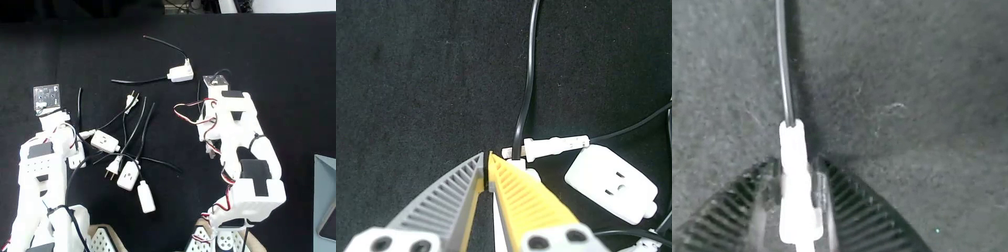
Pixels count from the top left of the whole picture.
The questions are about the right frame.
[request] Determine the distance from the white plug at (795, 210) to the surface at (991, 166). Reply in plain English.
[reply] Best guess: 7cm.
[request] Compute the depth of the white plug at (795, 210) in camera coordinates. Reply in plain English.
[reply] That's 12cm.
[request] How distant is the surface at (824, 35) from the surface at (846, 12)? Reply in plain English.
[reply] The distance is about 1cm.
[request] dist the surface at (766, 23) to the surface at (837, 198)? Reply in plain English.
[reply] About 6cm, straight-line.
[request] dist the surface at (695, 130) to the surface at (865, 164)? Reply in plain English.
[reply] Approximately 6cm.
